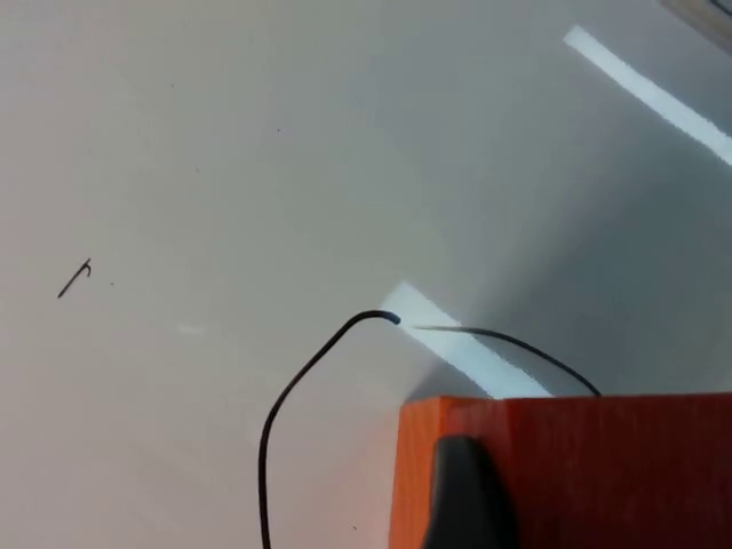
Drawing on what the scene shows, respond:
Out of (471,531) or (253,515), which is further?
(253,515)

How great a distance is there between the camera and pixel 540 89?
225mm

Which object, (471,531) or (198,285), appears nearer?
(471,531)

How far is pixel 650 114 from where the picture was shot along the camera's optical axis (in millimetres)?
229

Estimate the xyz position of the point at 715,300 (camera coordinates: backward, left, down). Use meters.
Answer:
(-0.220, -0.107, 0.004)

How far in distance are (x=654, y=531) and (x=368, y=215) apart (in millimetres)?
129

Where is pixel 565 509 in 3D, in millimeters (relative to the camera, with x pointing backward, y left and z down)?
(-99, -27, 31)

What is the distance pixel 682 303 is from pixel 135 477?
167 millimetres

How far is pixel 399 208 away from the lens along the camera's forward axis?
21.0 cm

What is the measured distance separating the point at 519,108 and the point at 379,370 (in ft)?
0.310

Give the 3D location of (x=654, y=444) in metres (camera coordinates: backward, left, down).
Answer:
(-0.102, -0.041, 0.023)

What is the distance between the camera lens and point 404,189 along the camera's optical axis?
0.692 ft

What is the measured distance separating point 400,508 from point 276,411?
1.68 inches

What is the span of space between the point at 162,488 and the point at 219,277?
0.191ft

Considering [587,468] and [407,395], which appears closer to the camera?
[587,468]

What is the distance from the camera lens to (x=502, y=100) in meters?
0.222

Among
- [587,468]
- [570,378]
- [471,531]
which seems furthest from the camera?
[570,378]

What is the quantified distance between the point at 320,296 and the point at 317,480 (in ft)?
0.167

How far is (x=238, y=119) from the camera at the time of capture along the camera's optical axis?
207 mm

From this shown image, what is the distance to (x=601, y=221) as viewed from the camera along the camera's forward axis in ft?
0.719

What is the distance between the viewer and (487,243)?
212 millimetres

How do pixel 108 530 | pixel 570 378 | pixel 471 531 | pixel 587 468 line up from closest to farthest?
pixel 471 531 → pixel 587 468 → pixel 108 530 → pixel 570 378

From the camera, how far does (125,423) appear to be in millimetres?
187
